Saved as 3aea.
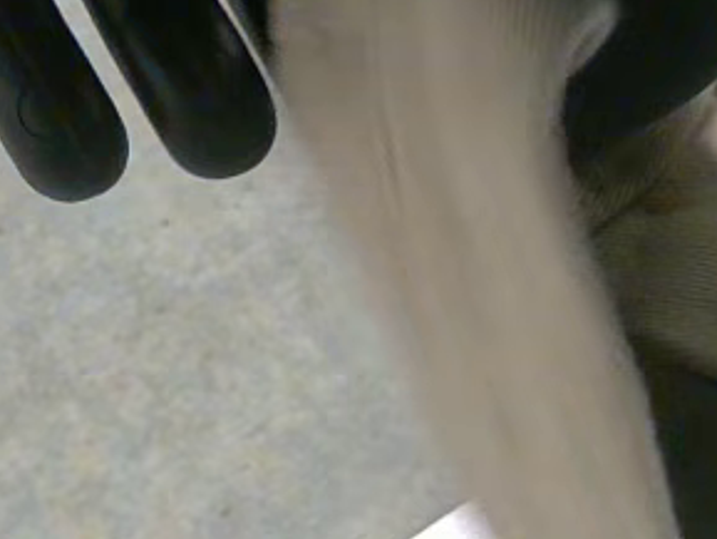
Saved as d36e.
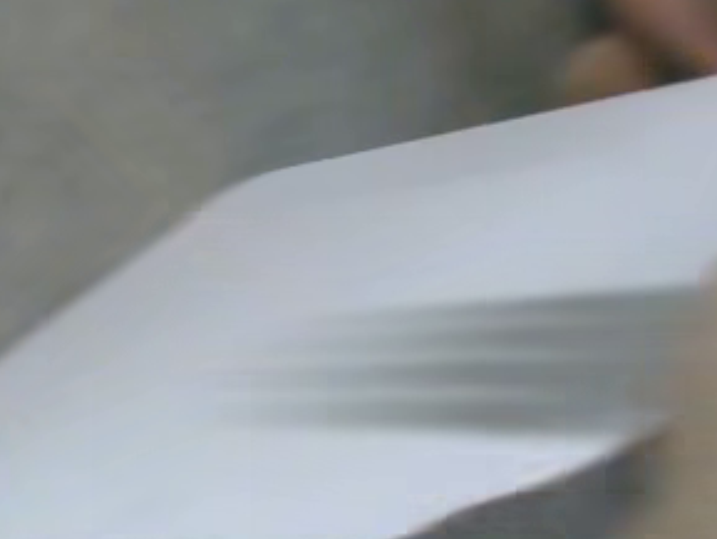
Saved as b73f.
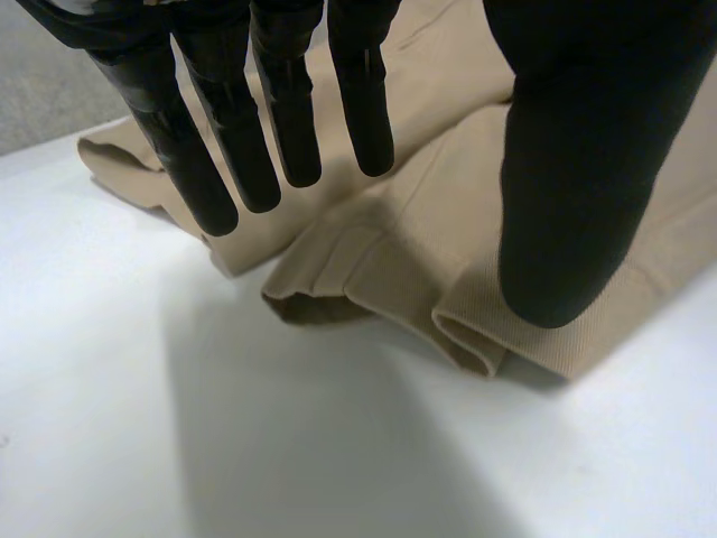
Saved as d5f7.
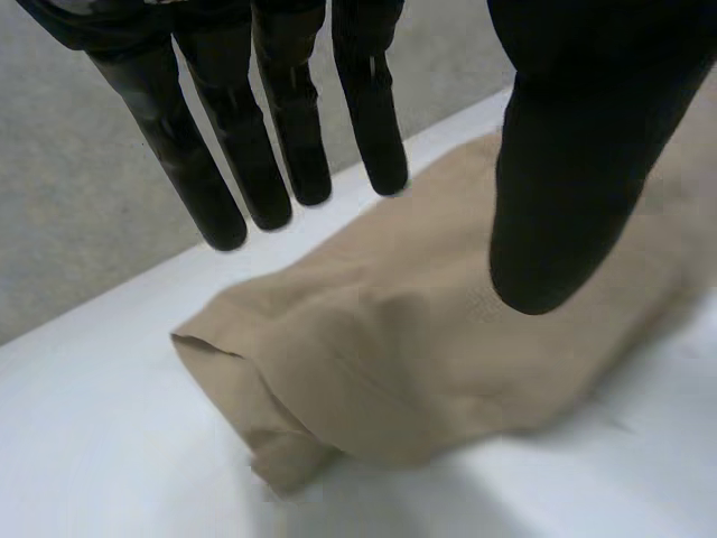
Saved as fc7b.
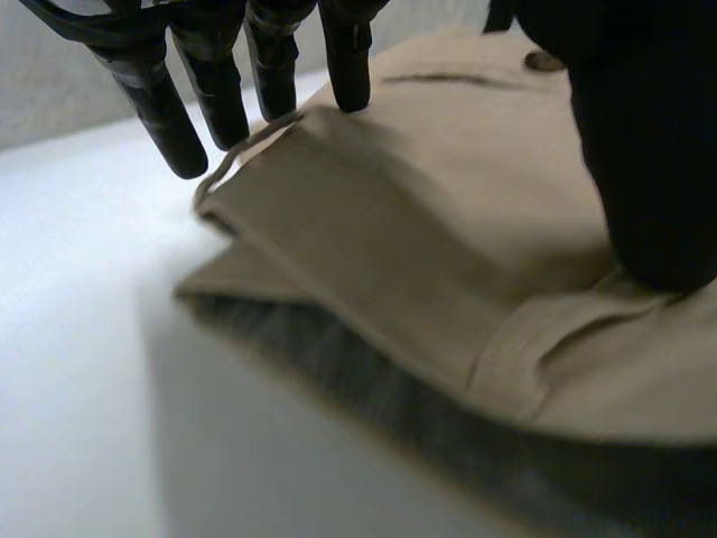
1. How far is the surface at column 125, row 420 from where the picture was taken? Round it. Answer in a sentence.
The depth of the surface at column 125, row 420 is 0.19 metres.
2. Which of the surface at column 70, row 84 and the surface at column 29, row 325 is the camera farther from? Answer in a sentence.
Looking at the surface at column 70, row 84 and the surface at column 29, row 325, the one further back is the surface at column 70, row 84.
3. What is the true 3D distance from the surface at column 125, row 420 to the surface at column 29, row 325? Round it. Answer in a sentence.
A straight line from the surface at column 125, row 420 to the surface at column 29, row 325 would be 0.10 metres long.
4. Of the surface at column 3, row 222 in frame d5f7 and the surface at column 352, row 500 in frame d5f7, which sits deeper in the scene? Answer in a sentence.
Of the surface at column 3, row 222 in frame d5f7 and the surface at column 352, row 500 in frame d5f7, the one farther from the camera is the surface at column 3, row 222 in frame d5f7.
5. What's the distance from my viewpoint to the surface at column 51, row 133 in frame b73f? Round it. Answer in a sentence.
The distance from the camera to the surface at column 51, row 133 in frame b73f is 0.57 metres.
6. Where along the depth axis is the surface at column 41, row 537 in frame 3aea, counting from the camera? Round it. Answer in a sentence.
Seen from the camera, the surface at column 41, row 537 in frame 3aea lies at a depth of 0.74 metres.
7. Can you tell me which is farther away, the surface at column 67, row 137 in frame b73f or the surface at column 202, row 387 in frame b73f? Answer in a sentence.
Checking the surface at column 67, row 137 in frame b73f against the surface at column 202, row 387 in frame b73f, the farther from the camera turns out to be the surface at column 67, row 137 in frame b73f.
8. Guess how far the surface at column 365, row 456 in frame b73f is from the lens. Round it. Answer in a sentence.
From where the picture was taken, the surface at column 365, row 456 in frame b73f is about 0.12 metres away.
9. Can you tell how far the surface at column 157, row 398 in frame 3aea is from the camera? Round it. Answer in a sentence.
The distance between the camera and the surface at column 157, row 398 in frame 3aea comes out to 0.75 metres.
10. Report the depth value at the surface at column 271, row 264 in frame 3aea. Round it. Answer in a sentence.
From where the picture was taken, the surface at column 271, row 264 in frame 3aea is about 0.76 metres away.
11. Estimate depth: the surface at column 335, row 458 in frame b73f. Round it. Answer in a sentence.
The camera sees the surface at column 335, row 458 in frame b73f at a depth of 0.12 metres.
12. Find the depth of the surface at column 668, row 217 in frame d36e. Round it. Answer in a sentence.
Looking through the camera, the surface at column 668, row 217 in frame d36e is about 0.47 metres away.
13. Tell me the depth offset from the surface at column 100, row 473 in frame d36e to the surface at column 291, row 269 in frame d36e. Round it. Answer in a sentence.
From the camera, the surface at column 291, row 269 in frame d36e is more distant than the surface at column 100, row 473 in frame d36e by 0.15 metres.
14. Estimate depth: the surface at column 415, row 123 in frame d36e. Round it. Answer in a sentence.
Along the camera's viewing axis, the surface at column 415, row 123 in frame d36e is 1.20 metres out.
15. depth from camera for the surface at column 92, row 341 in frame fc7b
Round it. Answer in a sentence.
Measured from the camera, the surface at column 92, row 341 in frame fc7b is 0.23 metres away.
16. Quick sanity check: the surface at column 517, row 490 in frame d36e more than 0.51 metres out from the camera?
no
